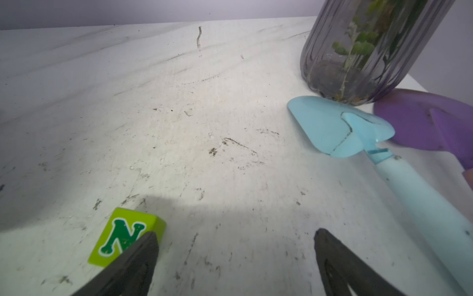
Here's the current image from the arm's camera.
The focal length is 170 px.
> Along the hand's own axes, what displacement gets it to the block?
left 64 mm; up 2 mm; forward 7 mm
